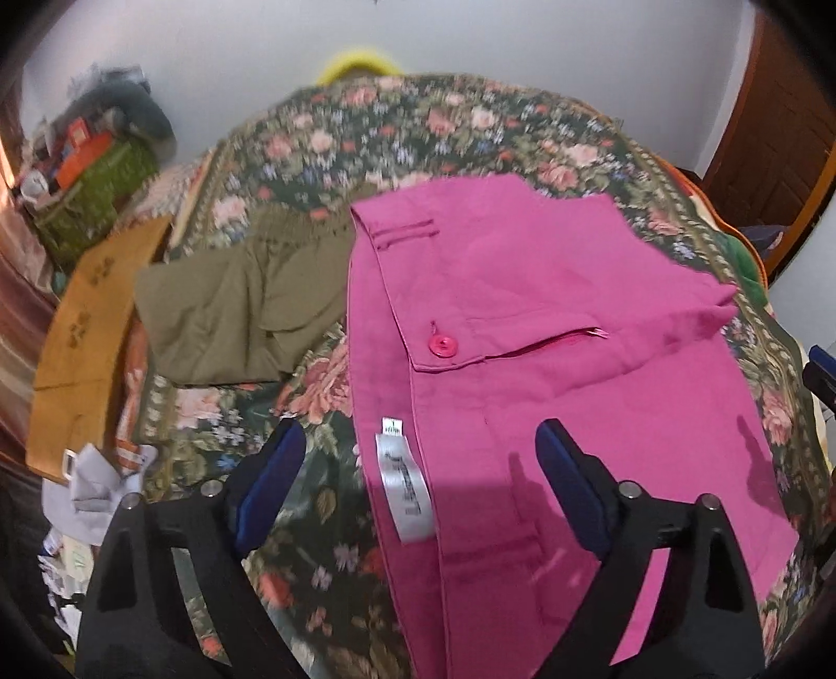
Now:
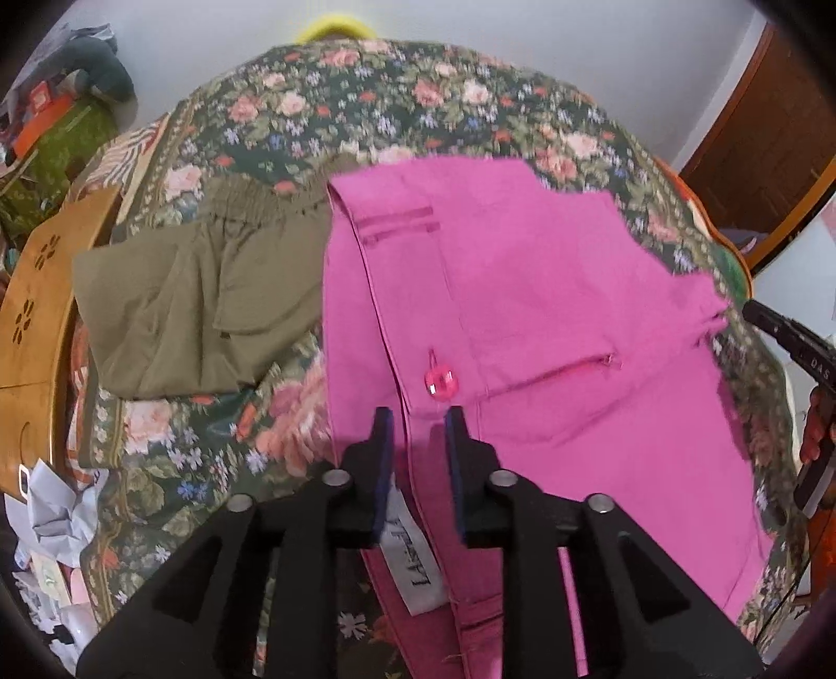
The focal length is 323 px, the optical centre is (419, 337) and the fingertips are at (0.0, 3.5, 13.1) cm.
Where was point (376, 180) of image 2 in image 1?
[387, 201]
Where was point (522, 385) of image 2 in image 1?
[514, 350]
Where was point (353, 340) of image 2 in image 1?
[371, 322]
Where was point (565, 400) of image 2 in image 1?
[557, 365]
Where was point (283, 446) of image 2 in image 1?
[310, 403]
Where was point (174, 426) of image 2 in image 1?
[221, 407]
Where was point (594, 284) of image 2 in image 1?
[583, 273]
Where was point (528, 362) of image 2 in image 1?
[518, 332]
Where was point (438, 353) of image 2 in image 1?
[439, 325]
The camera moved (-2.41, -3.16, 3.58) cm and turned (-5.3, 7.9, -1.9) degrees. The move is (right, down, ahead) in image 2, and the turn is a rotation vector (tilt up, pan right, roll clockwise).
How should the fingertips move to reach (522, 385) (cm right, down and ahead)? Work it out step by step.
Match in image 1: (514, 350)
Lens distortion: small
With the camera's turn undone = (514, 350) rotated by (5.3, -7.9, 1.9) degrees = (467, 322)
Parallax in y = 322 - 385 = -63 px
Pixels from centre = 322 - 337 = -15 px
Depth = (focal length * move down - pixels from centre * move ahead) / parallax = (323 * (-3.16) - (-15) * 3.58) / (-63) = (-1020.68 - (-53.7)) / (-63) = -966.98 / (-63) = 15.3 cm
Right of the camera ~ 5.1 cm
Down from the camera ~ 2.4 cm
Offset = (right, down, depth) - fingertips = (5.1, 2.4, 15.3) - (0.0, 3.5, 13.1) = (5.1, -1.1, 2.2) cm
Would the fingertips close on that exact spot? no
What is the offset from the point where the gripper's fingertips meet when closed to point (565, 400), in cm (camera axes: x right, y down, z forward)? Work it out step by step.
Match in image 1: (557, 365)
Lens distortion: small
With the camera's turn undone = (557, 365) rotated by (5.3, -7.9, 1.9) degrees = (506, 338)
Parallax in y = 338 - 400 = -62 px
Pixels from centre = 338 - 337 = 1 px
Depth = (focal length * move down - pixels from centre * move ahead) / parallax = (323 * (-3.16) - 1 * 3.58) / (-62) = (-1020.68 - 3.58) / (-62) = -1024.26 / (-62) = 16.5 cm
Right of the camera ~ 8.2 cm
Down from the camera ~ 3.5 cm
Offset = (right, down, depth) - fingertips = (8.2, 3.5, 16.5) - (0.0, 3.5, 13.1) = (8.2, 0.0, 3.4) cm
Would the fingertips close on that exact spot? no
